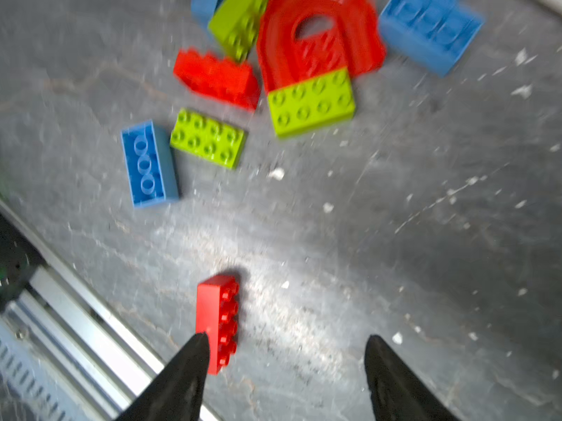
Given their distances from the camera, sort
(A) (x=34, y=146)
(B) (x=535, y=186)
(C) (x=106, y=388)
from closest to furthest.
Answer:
(B) (x=535, y=186)
(C) (x=106, y=388)
(A) (x=34, y=146)

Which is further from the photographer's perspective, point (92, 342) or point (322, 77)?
point (92, 342)

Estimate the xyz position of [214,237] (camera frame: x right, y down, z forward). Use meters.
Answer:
(-0.060, 0.023, 0.216)

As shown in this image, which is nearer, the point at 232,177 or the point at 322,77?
the point at 322,77

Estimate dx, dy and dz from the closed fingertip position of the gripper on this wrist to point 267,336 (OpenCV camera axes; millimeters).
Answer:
(-14, 53, 111)

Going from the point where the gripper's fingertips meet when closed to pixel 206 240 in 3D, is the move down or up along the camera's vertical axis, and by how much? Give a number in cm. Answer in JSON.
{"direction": "up", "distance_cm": 2.5}

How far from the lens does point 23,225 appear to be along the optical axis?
25.4 cm

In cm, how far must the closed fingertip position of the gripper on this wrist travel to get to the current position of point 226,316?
10.3

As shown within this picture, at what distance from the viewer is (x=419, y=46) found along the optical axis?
6.73 inches

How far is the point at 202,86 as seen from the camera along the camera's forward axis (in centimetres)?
19.9

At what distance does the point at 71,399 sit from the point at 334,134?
0.34 meters

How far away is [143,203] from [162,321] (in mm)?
105

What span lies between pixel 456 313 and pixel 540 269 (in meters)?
0.07

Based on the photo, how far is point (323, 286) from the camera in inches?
7.78

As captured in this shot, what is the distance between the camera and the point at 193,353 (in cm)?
8.0

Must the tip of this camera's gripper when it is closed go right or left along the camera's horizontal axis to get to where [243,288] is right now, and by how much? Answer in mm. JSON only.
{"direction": "left", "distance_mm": 35}

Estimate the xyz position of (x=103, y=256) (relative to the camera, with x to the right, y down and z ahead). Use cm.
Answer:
(-17.3, 4.2, 23.6)

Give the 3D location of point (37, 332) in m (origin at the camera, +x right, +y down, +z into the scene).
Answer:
(-0.246, 0.116, 0.246)

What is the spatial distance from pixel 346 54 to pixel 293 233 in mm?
141

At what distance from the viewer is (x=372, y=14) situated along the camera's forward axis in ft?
0.60

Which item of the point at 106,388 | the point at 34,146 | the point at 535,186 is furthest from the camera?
the point at 34,146

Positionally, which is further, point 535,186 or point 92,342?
point 92,342

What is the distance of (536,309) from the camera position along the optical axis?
0.557 feet

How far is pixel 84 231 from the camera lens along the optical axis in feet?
0.79

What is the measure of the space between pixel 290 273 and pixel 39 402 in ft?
0.92

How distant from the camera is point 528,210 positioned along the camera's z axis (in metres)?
0.17

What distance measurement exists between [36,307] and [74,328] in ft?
0.16
